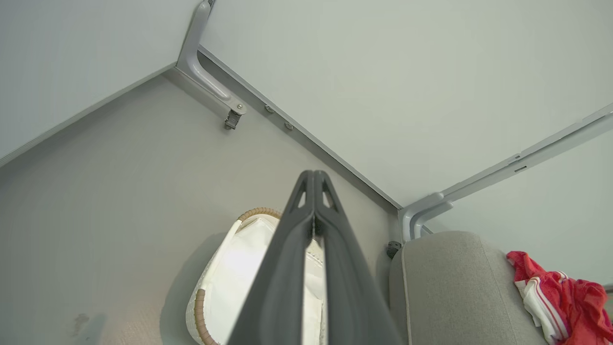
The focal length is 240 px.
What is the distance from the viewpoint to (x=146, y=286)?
1.274 feet

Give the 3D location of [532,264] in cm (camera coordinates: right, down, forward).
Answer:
(52.1, 23.1, 51.4)

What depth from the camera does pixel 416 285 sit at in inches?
23.96

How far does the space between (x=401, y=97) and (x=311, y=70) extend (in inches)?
10.42

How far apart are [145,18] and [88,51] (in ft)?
0.362

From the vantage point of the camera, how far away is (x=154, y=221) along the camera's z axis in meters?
0.450

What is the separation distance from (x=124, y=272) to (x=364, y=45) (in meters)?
0.701

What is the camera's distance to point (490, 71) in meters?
0.573

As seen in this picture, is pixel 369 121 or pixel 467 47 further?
pixel 369 121

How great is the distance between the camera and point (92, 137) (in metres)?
0.453

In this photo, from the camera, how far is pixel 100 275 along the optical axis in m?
0.359

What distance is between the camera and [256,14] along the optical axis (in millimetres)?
593

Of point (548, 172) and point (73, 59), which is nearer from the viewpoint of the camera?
point (73, 59)

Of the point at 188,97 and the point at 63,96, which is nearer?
the point at 63,96

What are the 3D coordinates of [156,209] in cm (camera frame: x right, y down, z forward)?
(-30.2, 9.0, 46.1)

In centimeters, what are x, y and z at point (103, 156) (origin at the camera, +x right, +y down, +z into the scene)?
(-40.4, -1.5, 44.9)

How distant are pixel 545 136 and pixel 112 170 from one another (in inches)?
43.52

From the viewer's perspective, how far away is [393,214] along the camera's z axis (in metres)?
1.013

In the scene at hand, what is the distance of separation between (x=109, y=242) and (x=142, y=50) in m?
0.354

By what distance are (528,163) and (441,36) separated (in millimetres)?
520

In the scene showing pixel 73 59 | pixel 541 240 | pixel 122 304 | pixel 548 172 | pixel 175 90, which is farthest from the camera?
pixel 541 240

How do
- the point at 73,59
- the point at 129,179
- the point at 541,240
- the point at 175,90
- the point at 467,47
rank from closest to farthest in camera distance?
the point at 73,59
the point at 129,179
the point at 467,47
the point at 175,90
the point at 541,240

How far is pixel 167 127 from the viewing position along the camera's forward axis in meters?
0.567
